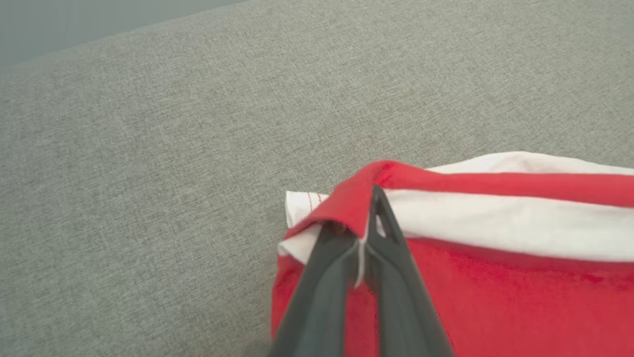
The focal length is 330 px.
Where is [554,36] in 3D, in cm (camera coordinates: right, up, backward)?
(20.5, 12.4, -25.9)

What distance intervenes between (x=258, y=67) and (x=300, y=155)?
0.248 ft

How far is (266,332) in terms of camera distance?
15.2 cm

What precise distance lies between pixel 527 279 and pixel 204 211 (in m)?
0.17

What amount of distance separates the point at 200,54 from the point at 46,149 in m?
0.10

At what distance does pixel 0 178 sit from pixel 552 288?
294mm

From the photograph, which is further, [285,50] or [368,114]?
[285,50]

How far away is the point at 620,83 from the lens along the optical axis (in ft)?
0.79

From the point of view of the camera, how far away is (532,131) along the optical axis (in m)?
0.21

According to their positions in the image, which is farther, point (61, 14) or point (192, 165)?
point (61, 14)

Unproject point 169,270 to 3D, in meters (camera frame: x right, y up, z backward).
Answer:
(-0.070, -0.044, -0.162)

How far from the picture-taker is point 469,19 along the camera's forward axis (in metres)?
0.26

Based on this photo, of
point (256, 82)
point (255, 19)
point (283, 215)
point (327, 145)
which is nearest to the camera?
point (283, 215)

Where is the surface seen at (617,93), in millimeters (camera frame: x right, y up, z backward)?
(241, 68, -234)

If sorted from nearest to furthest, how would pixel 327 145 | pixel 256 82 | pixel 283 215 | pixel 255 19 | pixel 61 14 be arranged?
1. pixel 283 215
2. pixel 327 145
3. pixel 256 82
4. pixel 255 19
5. pixel 61 14

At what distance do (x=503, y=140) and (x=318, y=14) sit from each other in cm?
16.7

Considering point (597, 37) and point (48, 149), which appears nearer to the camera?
point (48, 149)

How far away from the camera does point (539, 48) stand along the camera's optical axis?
0.25 m

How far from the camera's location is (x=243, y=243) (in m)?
0.17

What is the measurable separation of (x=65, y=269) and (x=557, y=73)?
33.9 centimetres

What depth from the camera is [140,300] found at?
156 millimetres

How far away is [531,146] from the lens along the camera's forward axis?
204 mm

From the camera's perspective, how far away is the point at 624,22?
0.28 m
